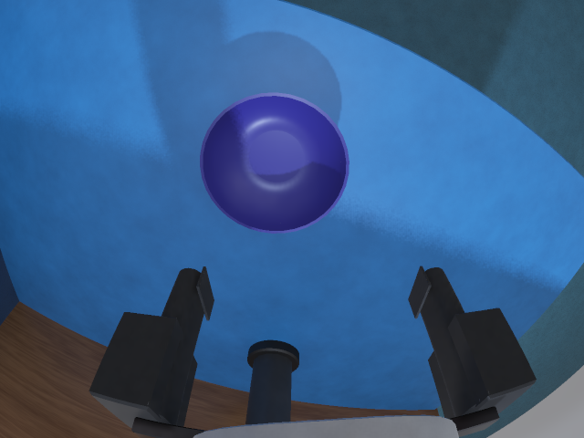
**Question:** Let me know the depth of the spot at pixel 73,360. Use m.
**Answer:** 0.449m.

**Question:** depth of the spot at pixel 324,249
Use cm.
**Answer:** 36.1cm.

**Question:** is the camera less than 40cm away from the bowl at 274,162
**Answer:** Yes.

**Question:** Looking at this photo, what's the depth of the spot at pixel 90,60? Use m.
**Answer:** 0.246m.

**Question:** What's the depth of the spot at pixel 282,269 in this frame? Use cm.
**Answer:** 37.9cm.

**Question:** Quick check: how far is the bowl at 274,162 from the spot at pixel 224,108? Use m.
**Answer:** 0.078m.

